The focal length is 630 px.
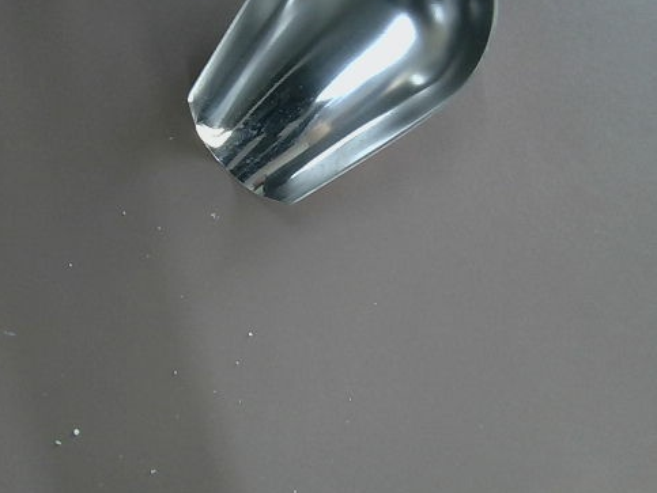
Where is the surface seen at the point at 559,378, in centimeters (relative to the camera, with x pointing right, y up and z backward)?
(11.8, -6.7, -32.9)

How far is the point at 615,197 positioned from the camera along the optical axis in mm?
318

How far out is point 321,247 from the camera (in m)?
0.313

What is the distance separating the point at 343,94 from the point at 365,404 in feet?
0.511

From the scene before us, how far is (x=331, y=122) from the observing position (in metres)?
0.286

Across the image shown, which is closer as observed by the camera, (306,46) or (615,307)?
(306,46)

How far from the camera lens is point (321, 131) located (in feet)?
0.941

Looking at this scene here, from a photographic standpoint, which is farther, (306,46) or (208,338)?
(208,338)

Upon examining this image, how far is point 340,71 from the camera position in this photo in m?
0.279

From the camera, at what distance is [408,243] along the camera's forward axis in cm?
31.5

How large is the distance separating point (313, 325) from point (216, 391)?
0.060 m

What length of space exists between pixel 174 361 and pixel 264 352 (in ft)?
0.149

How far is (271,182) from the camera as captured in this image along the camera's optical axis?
296 millimetres

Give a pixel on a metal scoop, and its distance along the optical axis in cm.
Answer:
(348, 44), 27.7 cm

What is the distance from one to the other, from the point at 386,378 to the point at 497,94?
0.152 m

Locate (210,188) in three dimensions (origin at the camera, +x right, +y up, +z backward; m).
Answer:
(-0.058, 0.029, -0.306)

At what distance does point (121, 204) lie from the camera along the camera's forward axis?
0.304 metres

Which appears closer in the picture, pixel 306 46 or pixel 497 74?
pixel 306 46
